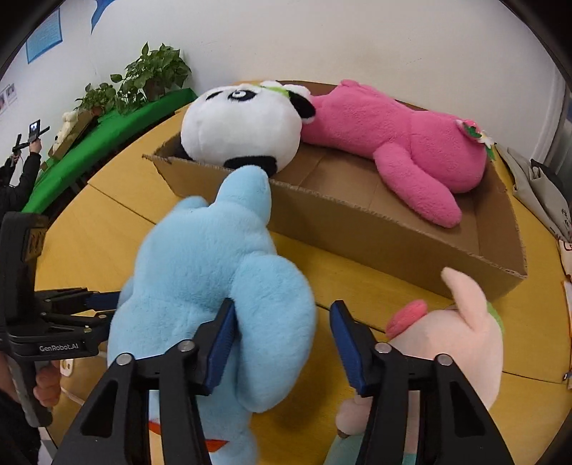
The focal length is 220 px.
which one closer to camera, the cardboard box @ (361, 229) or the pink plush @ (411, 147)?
the cardboard box
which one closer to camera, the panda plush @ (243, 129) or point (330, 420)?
point (330, 420)
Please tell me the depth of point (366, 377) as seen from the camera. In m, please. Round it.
approx. 0.06 m
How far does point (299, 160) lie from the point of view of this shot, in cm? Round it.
approx. 30 cm
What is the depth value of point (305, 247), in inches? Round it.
approx. 9 in
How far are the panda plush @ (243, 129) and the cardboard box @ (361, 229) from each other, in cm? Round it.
approx. 15 cm
